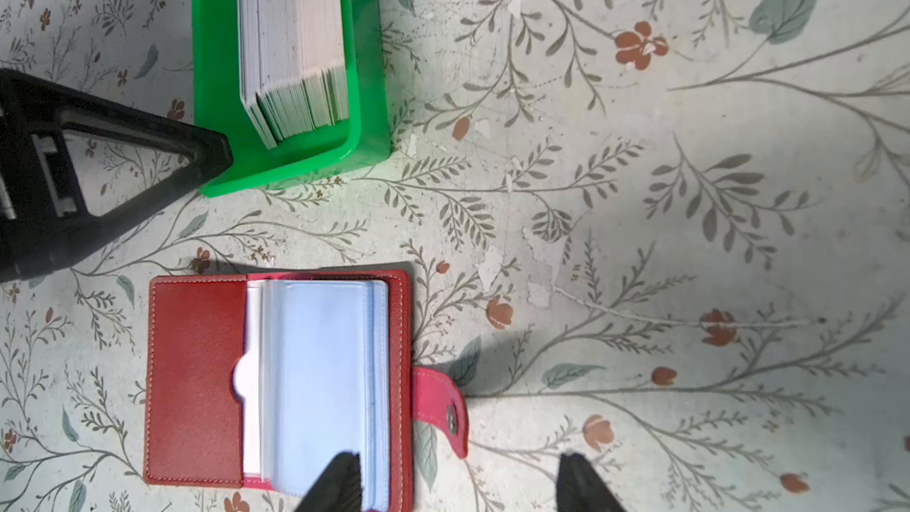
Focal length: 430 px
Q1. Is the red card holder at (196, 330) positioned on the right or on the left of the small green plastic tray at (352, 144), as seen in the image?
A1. left

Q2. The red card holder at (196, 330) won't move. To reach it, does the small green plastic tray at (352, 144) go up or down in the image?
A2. down

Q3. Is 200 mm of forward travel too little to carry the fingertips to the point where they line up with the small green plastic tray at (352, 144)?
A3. no

